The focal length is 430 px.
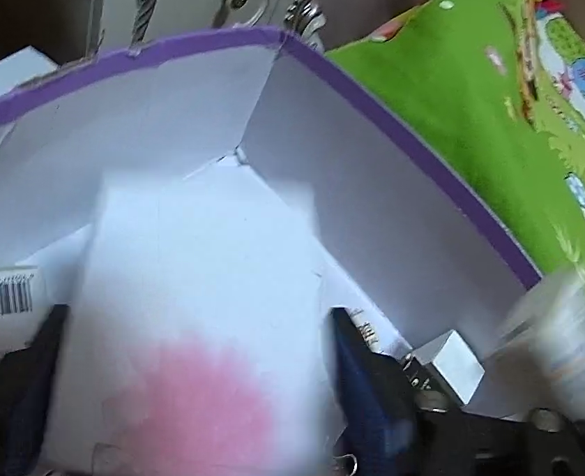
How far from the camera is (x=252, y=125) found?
0.295 m

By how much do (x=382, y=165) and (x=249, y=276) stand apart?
0.161m

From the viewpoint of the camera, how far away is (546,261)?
8.81 inches

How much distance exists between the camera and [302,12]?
52.8 cm

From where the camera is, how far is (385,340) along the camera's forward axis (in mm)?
297

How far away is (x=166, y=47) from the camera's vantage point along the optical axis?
0.192m

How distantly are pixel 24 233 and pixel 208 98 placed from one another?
0.133 m

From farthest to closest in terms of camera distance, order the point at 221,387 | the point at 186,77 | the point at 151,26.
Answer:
the point at 151,26, the point at 186,77, the point at 221,387

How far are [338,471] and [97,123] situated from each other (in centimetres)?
18.3

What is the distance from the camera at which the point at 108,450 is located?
76 millimetres

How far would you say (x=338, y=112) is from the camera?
0.246 meters

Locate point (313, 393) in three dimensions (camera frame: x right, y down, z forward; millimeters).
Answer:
(6, 36, 96)

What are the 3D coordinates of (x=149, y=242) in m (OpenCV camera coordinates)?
(-0.036, 0.001, 0.105)

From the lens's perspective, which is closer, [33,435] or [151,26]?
[33,435]

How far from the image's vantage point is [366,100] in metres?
0.231

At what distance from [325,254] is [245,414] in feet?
0.746

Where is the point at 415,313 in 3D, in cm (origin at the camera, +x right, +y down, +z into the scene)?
(8.6, 5.2, 28.6)

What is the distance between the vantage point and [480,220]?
0.224m

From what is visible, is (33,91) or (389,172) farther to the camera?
(389,172)

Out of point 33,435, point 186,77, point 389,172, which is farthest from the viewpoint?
point 389,172

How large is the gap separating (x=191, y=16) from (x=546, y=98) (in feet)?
1.386

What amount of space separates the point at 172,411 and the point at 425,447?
5.3cm

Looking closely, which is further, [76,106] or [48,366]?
[76,106]
